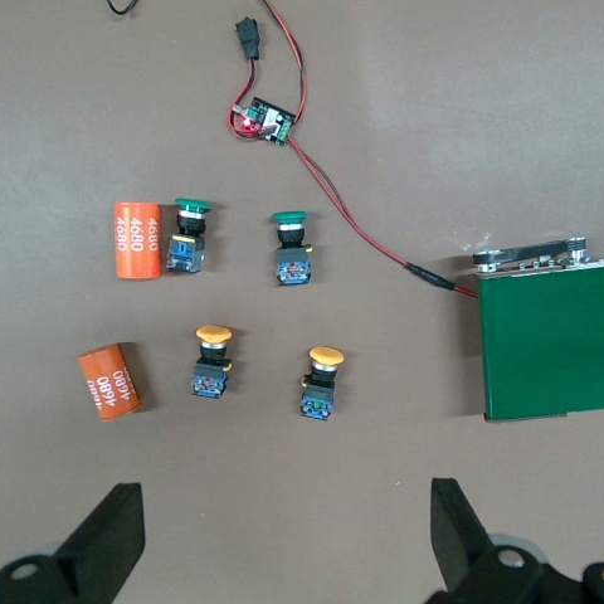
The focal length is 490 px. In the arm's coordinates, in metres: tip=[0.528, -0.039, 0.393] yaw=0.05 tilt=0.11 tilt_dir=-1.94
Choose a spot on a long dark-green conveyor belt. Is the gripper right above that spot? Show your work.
Long dark-green conveyor belt: pixel (602, 334)
Spot straight below the gripper: (328, 294)
Gap right in the image ≈ 0.277 m
Gap up in the image ≈ -0.033 m
Image right, in the arm's axes = (cos(yaw), sin(yaw)) = (cos(0.05), sin(0.05)) = (0.999, 0.050)
Image up, in the arm's axes = (-sin(yaw), cos(yaw)) = (-0.050, 0.999)
Move = gap right × image right + gap up × image up = 0.277 × (0.999, 0.050) + (-0.033) × (-0.050, 0.999) = (0.278, -0.019) m
Target = tip + move = (0.528, -0.039) + (0.278, -0.019) = (0.806, -0.058) m
Length of the move = √(0.278² + (-0.019)²) = 0.279 m
Lined up (within 0.02 m)? 0.279 ≥ 0.02, so no
